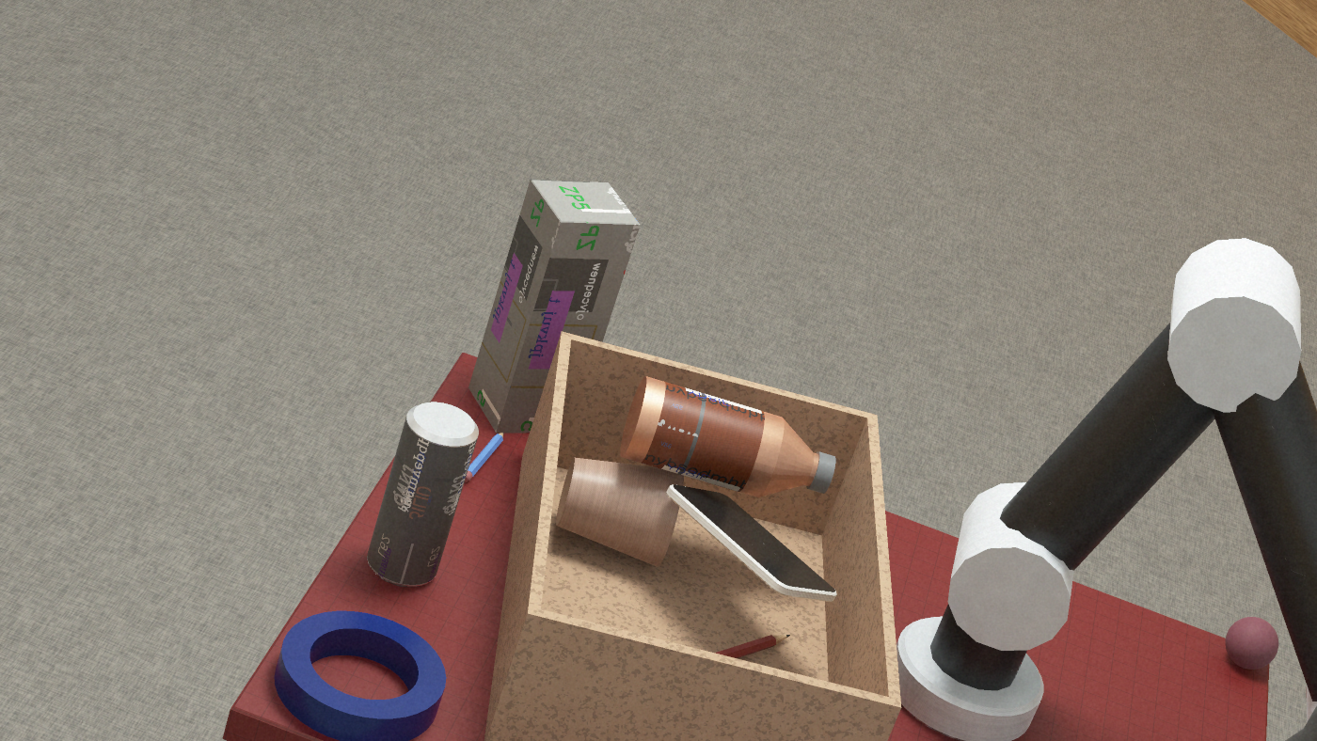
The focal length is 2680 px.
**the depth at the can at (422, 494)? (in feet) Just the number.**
6.3

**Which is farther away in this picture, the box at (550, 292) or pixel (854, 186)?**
pixel (854, 186)

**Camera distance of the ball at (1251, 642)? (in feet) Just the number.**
7.1

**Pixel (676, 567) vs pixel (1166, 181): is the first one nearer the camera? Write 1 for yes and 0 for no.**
1

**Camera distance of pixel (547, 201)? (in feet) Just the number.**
6.9

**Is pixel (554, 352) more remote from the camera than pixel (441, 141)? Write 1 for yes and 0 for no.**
0

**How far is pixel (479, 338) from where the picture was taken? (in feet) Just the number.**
12.6

